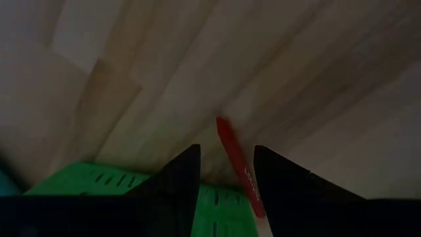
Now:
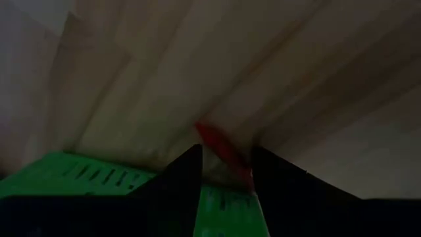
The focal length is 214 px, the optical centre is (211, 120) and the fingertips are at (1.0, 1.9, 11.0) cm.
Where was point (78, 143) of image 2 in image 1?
[97, 154]
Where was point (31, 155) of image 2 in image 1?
[55, 166]
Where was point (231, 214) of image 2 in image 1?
[223, 208]
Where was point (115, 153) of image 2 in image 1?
[127, 161]
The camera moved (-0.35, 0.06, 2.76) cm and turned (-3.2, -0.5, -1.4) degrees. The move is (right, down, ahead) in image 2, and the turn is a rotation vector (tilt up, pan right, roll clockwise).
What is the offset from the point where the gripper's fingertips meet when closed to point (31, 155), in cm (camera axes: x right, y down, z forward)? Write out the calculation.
Match in image 1: (55, 166)
Lens distortion: small
Corrected for the turn = (55, 166) rotated by (3.2, 0.5, 1.4) degrees = (58, 150)
Shift in x = 58 - 31 = 27 px
Pixels from centre = 58 - 211 = -153 px
Depth = (focal length * move right - pixels from centre * move ahead) / shift = (214 * (-0.35) - (-153) * 2.76) / 27 = (-74.9 - (-422.28)) / 27 = 347.38 / 27 = 12.9 cm
Right of the camera: about -11.1 cm
Down from the camera: about 2.1 cm
Offset = (right, down, depth) - fingertips = (-11.1, 2.1, 12.9) - (1.0, 1.9, 11.0) = (-12.1, 0.2, 1.9) cm
Between the fingers? no
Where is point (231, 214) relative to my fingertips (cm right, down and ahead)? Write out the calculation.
Match in image 1: (223, 208)
Lens distortion: small
Corrected for the turn = (223, 208) rotated by (3.2, 0.5, 1.4) degrees = (223, 195)
Shift in y = 195 - 214 = -19 px
Pixels from centre = 195 - 120 = 75 px
Depth = (focal length * move down - pixels from centre * move ahead) / shift = (214 * 0.06 - 75 * 2.76) / (-19) = (12.84 - 207) / (-19) = -194.16 / (-19) = 10.2 cm
Right of the camera = (x - centre x) * depth / focal length = (231 - 211) * 10.2 / 214 = 1.0 cm
Down from the camera = (y - centre y) * depth / focal length = (214 - 120) * 10.2 / 214 = 4.5 cm
Offset = (right, down, depth) - fingertips = (1.0, 4.5, 10.2) - (1.0, 1.9, 11.0) = (0.0, 2.6, -0.8) cm
Between the fingers? no
